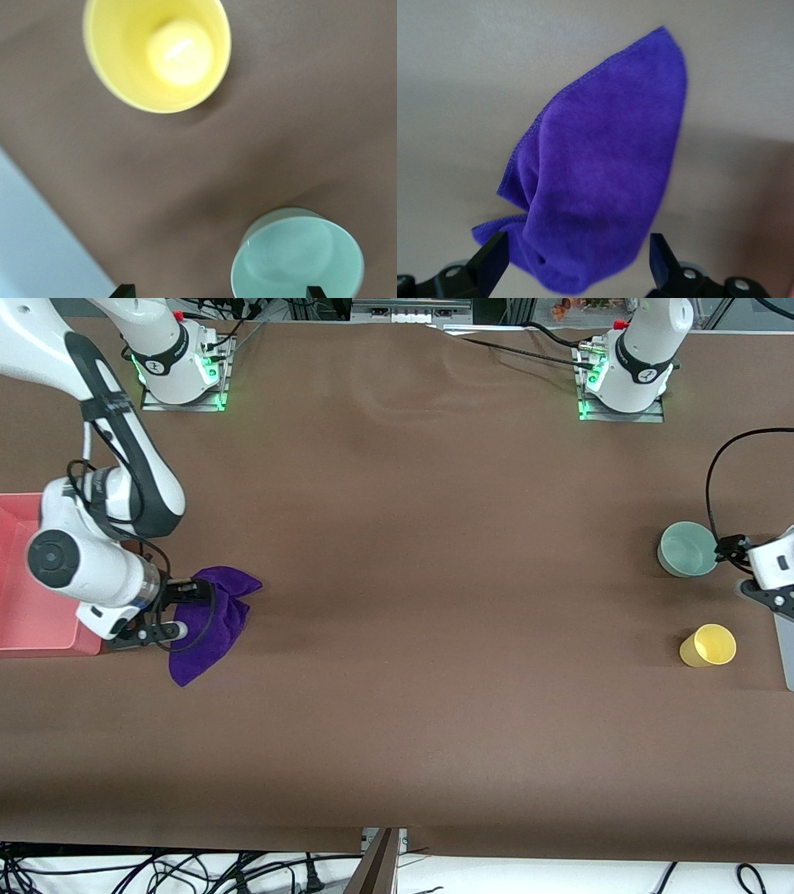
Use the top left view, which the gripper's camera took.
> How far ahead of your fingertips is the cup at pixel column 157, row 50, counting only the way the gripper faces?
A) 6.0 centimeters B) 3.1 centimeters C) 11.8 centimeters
A) 6.0 centimeters
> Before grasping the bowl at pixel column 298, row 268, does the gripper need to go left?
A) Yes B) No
B) No
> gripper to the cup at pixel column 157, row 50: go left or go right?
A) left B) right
A) left
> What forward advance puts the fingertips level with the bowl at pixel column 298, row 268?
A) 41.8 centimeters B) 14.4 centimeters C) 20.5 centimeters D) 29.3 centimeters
B) 14.4 centimeters
